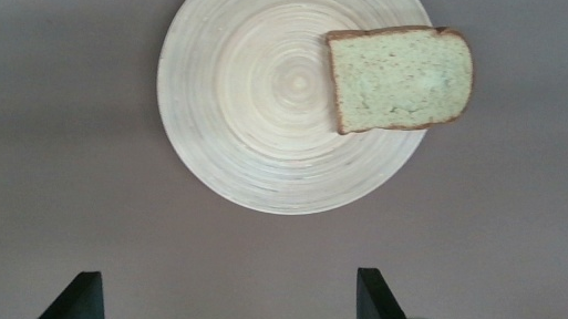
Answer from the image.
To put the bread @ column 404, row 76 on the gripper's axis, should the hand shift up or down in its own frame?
The gripper should go up.
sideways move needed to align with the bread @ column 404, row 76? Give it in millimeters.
Should be 161mm right.
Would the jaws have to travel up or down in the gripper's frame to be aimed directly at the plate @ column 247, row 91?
Go up.
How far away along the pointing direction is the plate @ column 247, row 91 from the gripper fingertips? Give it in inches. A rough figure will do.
Still 13in.
